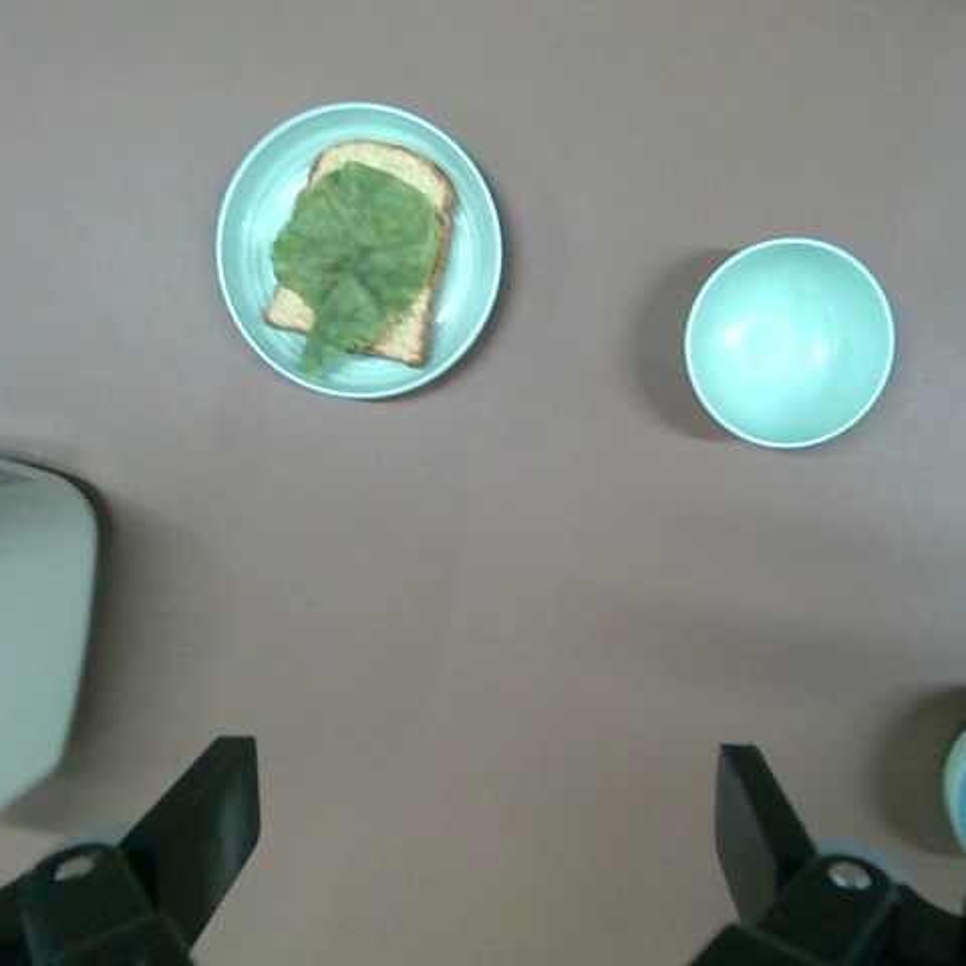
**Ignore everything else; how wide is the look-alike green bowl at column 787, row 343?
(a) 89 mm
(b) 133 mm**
b

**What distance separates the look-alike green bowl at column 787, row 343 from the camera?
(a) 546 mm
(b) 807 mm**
a

